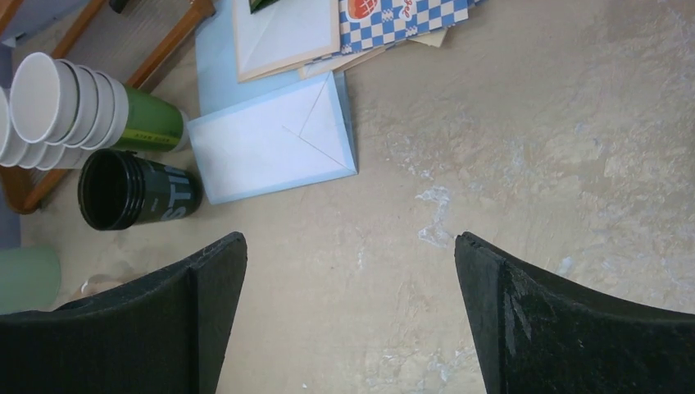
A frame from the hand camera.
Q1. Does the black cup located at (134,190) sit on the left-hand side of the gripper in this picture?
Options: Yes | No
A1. Yes

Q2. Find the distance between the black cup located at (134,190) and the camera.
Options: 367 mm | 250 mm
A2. 367 mm

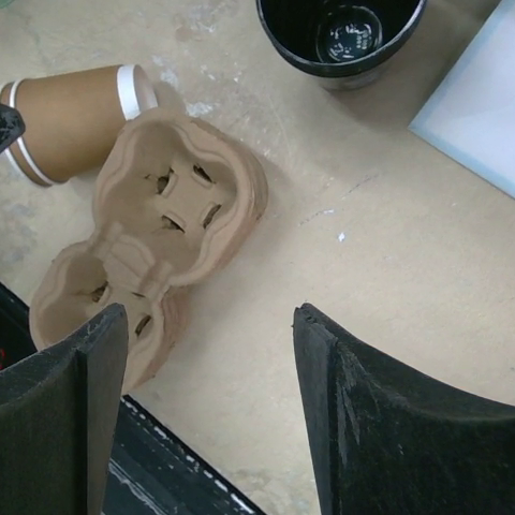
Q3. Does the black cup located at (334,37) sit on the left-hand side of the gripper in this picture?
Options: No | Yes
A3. No

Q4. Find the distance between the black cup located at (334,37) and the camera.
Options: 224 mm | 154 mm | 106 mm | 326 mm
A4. 326 mm

